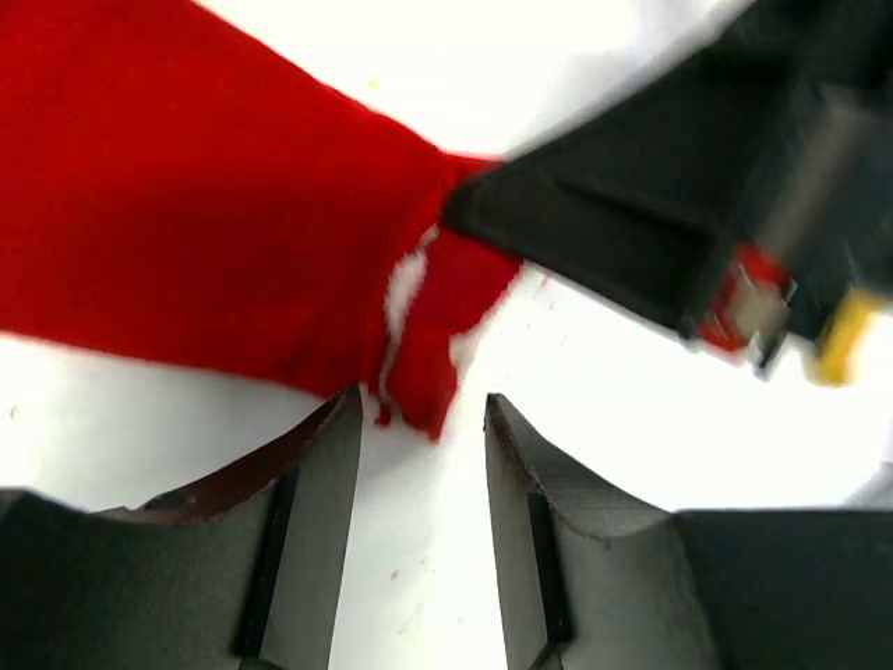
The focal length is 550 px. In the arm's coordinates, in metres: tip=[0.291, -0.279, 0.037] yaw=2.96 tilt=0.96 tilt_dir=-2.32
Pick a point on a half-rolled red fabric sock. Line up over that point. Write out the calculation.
Half-rolled red fabric sock: at (209, 212)
Spot straight below the gripper: (395, 394)
Offset right in the picture ≈ -0.050 m
Offset up in the picture ≈ 0.049 m
Picture right, in the arm's axes = (cos(yaw), sin(yaw)) = (cos(2.96), sin(2.96)) = (-0.984, 0.181)
Picture up, in the arm's axes = (-sin(yaw), cos(yaw)) = (-0.181, -0.984)
Move = offset right · picture right + offset up · picture up = -0.050 · (-0.984, 0.181) + 0.049 · (-0.181, -0.984) = (0.040, -0.057) m
New position = tip + move = (0.291, -0.279) + (0.040, -0.057) = (0.331, -0.336) m
Distance to move = √(0.040² + (-0.057)²) = 0.070 m
Lined up before moving (within 0.02 m)? 0.070 ≥ 0.02, so no
